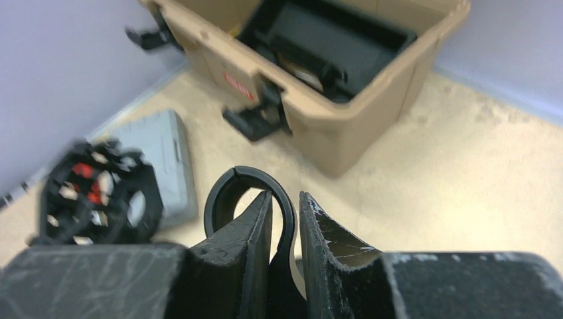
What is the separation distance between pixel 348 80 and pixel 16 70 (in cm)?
52.7

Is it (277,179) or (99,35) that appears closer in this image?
(277,179)

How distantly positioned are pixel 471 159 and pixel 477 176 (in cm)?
2.7

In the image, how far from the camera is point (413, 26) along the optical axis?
15.06 inches

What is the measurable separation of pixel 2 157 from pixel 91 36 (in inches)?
10.41

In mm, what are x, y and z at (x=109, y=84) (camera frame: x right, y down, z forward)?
(-351, -157, 564)

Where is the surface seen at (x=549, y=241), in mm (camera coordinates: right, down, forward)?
(319, 95, 347)

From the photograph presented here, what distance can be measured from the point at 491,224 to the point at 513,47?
263 mm

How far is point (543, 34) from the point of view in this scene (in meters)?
0.380

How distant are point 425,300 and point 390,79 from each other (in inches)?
11.24

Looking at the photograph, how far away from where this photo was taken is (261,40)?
0.519m

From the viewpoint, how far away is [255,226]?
0.097 m

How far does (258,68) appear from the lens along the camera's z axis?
31.7 centimetres

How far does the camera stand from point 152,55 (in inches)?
23.29

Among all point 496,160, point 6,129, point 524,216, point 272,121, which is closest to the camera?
point 272,121

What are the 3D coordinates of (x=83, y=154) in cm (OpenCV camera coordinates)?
(-15.9, -0.7, 22.3)

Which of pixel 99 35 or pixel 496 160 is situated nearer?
pixel 496 160

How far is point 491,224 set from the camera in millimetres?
366

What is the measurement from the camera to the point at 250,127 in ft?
0.983

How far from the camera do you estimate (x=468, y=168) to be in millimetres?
409

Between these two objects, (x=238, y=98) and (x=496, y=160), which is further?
(x=238, y=98)

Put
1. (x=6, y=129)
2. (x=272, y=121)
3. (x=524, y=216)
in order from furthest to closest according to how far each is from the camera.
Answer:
(x=6, y=129)
(x=524, y=216)
(x=272, y=121)

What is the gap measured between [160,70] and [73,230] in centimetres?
52.3
